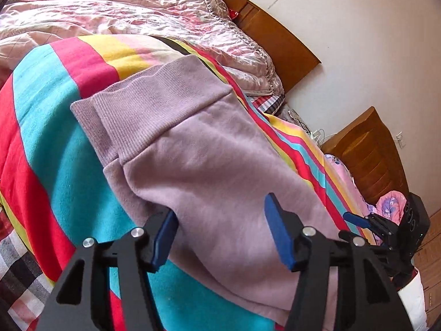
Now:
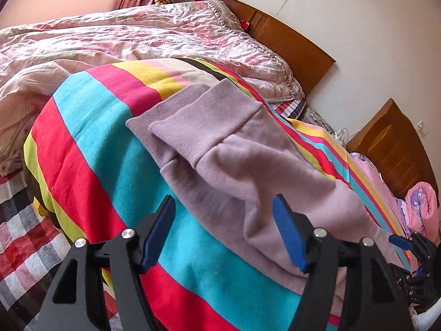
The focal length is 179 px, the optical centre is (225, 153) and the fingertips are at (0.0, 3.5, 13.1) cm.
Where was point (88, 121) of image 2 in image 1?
[34, 103]
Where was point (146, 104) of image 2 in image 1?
[99, 83]
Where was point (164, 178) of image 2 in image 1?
[107, 180]
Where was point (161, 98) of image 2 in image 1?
[119, 77]
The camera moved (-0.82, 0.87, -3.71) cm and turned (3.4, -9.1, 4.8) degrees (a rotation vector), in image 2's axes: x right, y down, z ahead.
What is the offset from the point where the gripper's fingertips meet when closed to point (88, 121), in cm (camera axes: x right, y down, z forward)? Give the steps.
In image 1: (34, 103)
Lens distortion: too large to triangulate
Depth ≈ 13.9 cm
Right of the camera ≈ -13.8 cm
Down from the camera ≈ -3.2 cm
Offset = (right, down, depth) - fingertips = (-13.8, -3.2, 13.9) - (0.0, 3.5, 13.1) = (-13.8, -6.7, 0.8) cm
Between the fingers? no
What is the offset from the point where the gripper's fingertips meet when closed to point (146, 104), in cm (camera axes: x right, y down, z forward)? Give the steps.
In image 1: (99, 83)
Lens distortion: too large to triangulate
Depth ≈ 17.2 cm
Right of the camera ≈ -8.4 cm
Down from the camera ≈ -5.3 cm
Offset = (right, down, depth) - fingertips = (-8.4, -5.3, 17.2) - (0.0, 3.5, 13.1) = (-8.4, -8.8, 4.1) cm
Between the fingers? no
